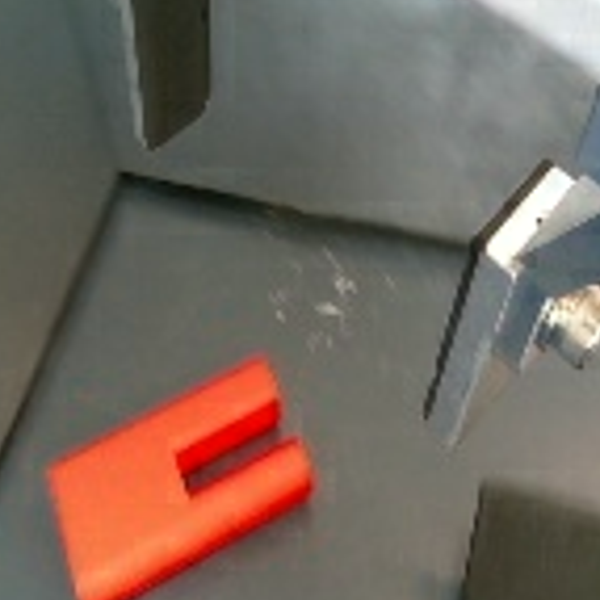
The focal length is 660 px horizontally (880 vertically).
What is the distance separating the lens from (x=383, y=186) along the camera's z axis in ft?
1.148

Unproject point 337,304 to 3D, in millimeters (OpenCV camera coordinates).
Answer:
(19, 2, 337)

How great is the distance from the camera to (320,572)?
0.872ft

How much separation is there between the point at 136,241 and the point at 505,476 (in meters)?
0.208

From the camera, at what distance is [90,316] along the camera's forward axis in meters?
0.330

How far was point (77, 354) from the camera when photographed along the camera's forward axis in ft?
1.045

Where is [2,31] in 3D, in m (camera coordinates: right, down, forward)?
(-0.151, -0.102, 0.331)

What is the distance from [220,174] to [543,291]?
0.888 feet

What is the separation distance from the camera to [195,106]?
0.553 feet

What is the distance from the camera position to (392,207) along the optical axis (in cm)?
35.0

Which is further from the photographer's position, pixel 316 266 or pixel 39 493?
pixel 316 266

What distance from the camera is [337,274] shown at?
13.67 inches

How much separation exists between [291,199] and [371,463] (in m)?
0.121

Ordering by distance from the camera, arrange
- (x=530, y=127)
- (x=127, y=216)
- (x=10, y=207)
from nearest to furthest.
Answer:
(x=10, y=207) < (x=530, y=127) < (x=127, y=216)

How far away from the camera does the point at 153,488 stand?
0.262 metres

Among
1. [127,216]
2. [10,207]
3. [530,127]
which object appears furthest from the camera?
[127,216]

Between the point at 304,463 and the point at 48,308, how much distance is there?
14.2 centimetres

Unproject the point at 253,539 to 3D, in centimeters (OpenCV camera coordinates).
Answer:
(-2.0, 7.6, 27.2)

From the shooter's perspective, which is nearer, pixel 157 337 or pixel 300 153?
pixel 157 337

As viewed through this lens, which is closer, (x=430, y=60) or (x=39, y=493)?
(x=39, y=493)

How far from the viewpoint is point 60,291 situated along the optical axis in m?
0.325

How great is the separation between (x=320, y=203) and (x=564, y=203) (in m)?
0.251

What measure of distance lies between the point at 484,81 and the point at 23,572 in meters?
0.277
